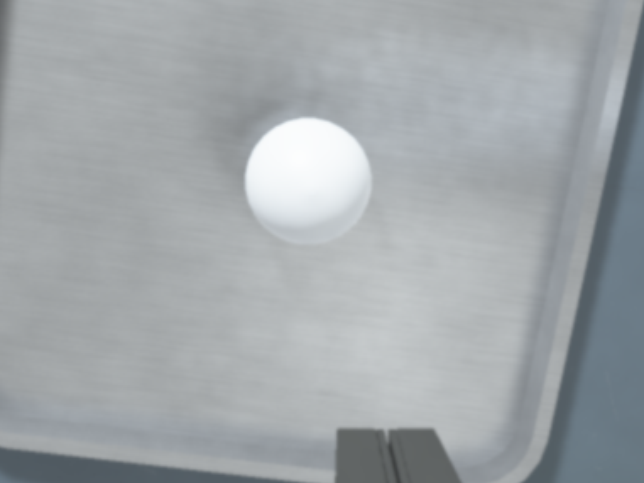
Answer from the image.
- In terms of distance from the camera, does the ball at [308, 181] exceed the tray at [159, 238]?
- No
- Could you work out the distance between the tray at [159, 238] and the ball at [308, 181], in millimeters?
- Looks like 96 millimeters.
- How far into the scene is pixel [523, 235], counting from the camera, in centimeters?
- I'd estimate 42.2 centimeters.
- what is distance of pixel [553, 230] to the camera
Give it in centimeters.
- The depth is 42.3 centimeters.
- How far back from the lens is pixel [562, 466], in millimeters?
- Around 453 millimeters.
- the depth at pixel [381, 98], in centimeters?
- 40.3 centimeters from the camera.
